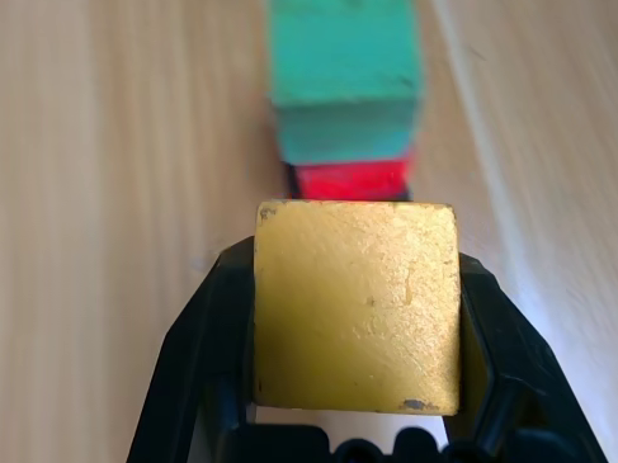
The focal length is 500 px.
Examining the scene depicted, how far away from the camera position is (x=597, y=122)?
20.6cm

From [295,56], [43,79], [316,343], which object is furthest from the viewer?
[43,79]

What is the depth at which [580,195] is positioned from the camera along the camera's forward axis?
0.197 m

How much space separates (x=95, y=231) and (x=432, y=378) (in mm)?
164

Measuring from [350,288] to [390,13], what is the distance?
0.082 metres

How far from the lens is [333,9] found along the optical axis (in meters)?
0.139

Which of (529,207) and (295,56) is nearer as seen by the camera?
(295,56)

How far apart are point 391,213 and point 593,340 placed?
124 millimetres

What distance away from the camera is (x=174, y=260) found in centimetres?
20.4

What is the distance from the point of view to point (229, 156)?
21.6 cm

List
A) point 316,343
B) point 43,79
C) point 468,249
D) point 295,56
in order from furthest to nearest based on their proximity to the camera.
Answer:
point 43,79
point 468,249
point 295,56
point 316,343

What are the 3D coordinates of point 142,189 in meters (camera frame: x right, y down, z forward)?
(-0.071, -0.018, 0.215)

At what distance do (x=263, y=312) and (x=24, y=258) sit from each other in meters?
0.156

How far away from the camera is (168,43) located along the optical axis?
0.778 ft

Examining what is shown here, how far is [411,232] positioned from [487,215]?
11.1 centimetres

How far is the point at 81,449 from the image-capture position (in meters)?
0.183

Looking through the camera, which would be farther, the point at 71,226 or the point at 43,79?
the point at 43,79

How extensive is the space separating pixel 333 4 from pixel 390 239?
0.252 feet

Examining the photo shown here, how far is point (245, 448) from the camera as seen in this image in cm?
6.2

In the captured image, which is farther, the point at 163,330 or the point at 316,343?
the point at 163,330

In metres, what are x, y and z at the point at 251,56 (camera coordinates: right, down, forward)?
(-0.026, -0.080, 0.231)

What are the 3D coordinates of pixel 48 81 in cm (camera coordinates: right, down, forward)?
(-12.2, -7.0, 23.6)

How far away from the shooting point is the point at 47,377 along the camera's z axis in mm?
193
